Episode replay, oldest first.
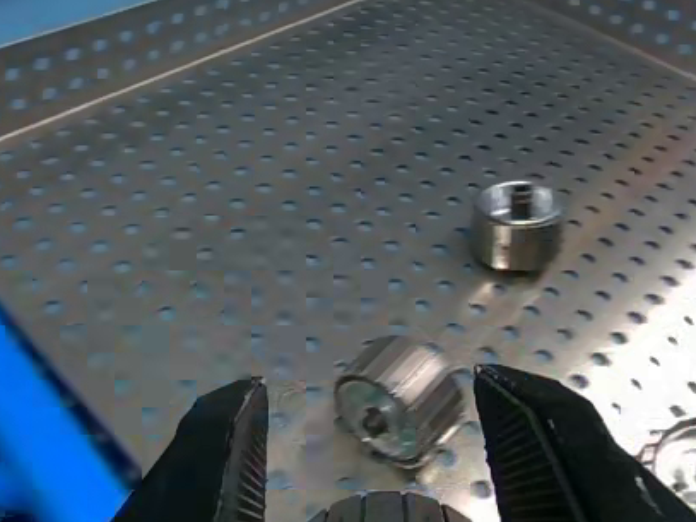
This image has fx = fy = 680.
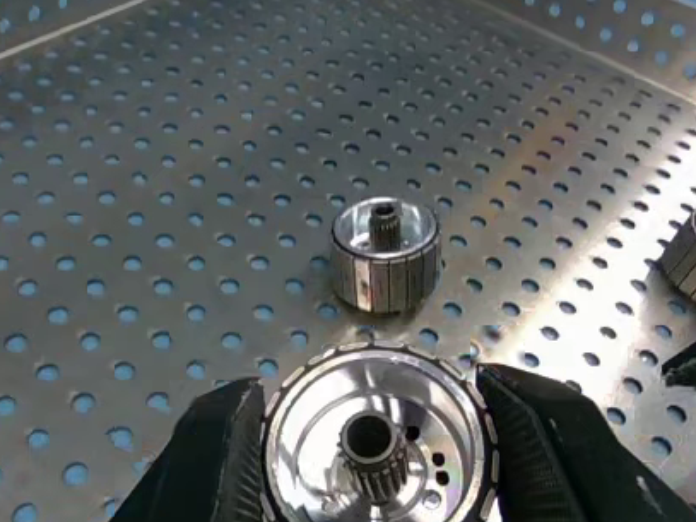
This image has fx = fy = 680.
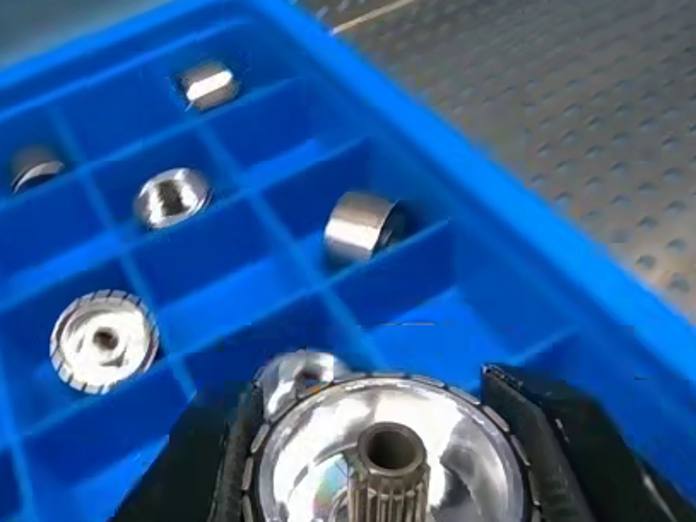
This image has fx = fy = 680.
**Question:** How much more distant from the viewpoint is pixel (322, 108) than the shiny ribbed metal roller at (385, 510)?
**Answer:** 8.2 inches.

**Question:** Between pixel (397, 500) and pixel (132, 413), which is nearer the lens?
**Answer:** Pixel (397, 500).

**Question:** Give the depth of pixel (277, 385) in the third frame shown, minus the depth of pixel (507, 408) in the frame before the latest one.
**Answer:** 4.2 inches.

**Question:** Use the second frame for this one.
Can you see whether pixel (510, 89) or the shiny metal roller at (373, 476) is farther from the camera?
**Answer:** Pixel (510, 89).

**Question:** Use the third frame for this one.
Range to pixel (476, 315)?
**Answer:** 9.3 inches.

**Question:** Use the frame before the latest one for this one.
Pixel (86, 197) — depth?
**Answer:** 9.5 inches.

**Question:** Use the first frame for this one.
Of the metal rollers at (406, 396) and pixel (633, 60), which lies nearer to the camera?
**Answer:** The metal rollers at (406, 396).

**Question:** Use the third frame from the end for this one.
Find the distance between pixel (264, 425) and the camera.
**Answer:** 4.4 inches.

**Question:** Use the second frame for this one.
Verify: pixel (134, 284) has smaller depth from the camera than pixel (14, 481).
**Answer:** No.

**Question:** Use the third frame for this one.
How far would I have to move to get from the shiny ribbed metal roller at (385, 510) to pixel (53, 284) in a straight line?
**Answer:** 7.2 inches.

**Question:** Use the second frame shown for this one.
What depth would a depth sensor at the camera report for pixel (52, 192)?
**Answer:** 9.5 inches.

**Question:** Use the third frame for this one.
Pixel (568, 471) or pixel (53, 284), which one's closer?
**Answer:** Pixel (568, 471).

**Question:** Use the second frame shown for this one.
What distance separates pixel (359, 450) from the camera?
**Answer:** 3.9 inches.

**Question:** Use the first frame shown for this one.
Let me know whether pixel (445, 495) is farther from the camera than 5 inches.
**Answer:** Yes.

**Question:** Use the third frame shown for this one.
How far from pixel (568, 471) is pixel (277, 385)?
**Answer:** 5.4 inches.

